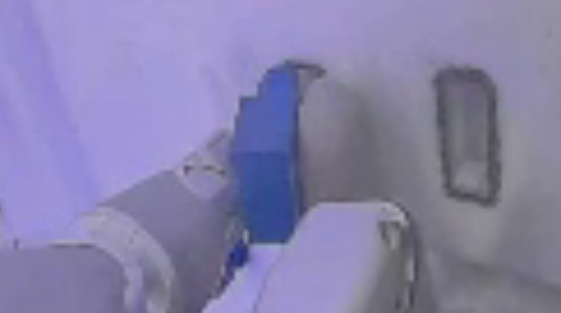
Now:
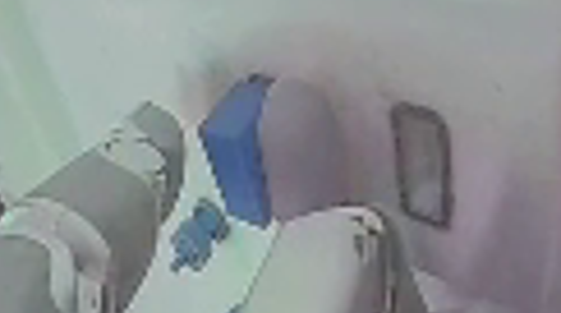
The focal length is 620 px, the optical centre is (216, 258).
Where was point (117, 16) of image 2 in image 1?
[139, 28]
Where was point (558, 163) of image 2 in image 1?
out of view
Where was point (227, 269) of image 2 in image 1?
[244, 293]
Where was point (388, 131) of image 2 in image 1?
[431, 102]
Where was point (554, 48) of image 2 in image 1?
out of view
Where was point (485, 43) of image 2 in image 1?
out of view
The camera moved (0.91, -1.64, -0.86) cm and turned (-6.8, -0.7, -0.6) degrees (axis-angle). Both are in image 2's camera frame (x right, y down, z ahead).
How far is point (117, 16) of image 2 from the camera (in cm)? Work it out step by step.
Same point in image 1: (139, 28)
Lens distortion: too large to triangulate
Depth ≈ 17.0 cm
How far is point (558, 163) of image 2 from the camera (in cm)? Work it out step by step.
Same point in image 1: out of view, so can't triangulate
Depth ≈ 9.5 cm
